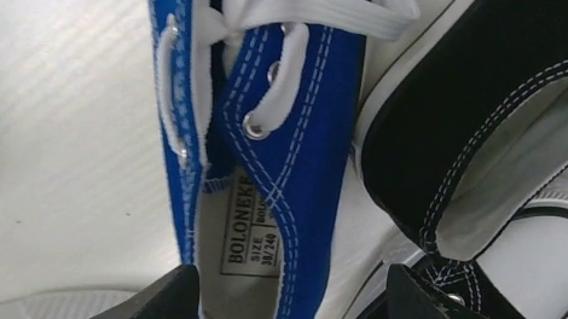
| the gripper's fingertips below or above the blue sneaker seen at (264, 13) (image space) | below |
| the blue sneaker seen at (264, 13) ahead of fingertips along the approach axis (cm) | 5 |
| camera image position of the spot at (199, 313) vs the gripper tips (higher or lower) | lower |
